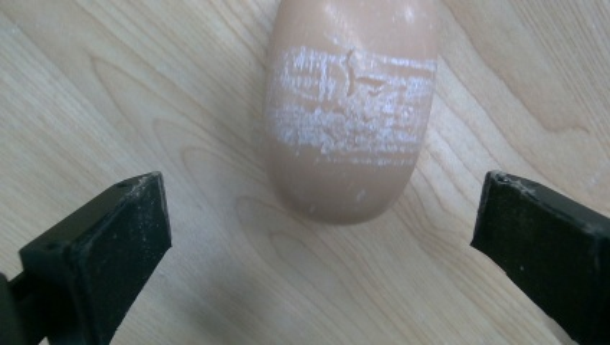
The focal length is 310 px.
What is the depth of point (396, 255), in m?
0.14
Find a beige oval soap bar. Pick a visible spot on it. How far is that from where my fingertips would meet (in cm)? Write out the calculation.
Where the fingertips would meet: at (329, 190), depth ≈ 11.2 cm
Beige oval soap bar: at (353, 53), depth ≈ 9.4 cm
Ahead = object depth − fingertip depth = 9.4 − 11.2 = -1.8 cm
Right of the fingertips ≈ 0.6 cm
Down from the fingertips ≈ -4.2 cm
Distance = √(ahead² + right² + down²) = √((-1.8)² + 0.6² + (-4.2)²) = 4.6 cm
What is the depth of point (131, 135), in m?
0.12
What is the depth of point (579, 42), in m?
0.12
